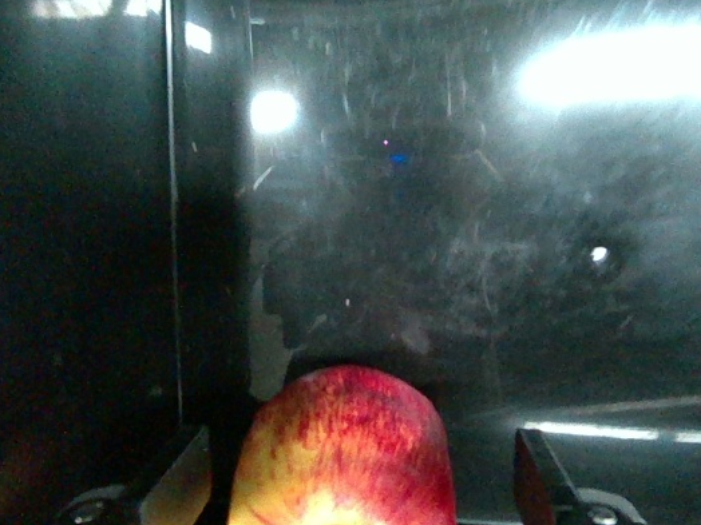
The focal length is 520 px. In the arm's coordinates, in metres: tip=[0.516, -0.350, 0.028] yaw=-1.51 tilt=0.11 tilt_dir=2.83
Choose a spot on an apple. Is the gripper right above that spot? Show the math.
Apple: at (341, 493)
Going straight down, the gripper lands at: (362, 457)
Gap right in the picture: about -0.002 m
Gap up in the picture: about 0.007 m (as if seen from straight overhead; perspective puts the point's pixel below the landing spot)
Picture right, in the arm's axes = (cos(yaw), sin(yaw)) = (cos(-1.51), sin(-1.51)) = (0.061, -0.998)
Picture up, in the arm's axes = (-sin(yaw), cos(yaw)) = (0.998, 0.061)
Move = gap right * picture right + gap up * picture up = -0.002 * (0.061, -0.998) + 0.007 * (0.998, 0.061) = (0.007, 0.002) m
Goal = tip + move = (0.516, -0.350) + (0.007, 0.002) = (0.523, -0.348) m
Length of the move = sqrt(0.007^2 + 0.002^2) = 0.007 m
Lined up (within 0.02 m)? 0.007 < 0.02, so yes
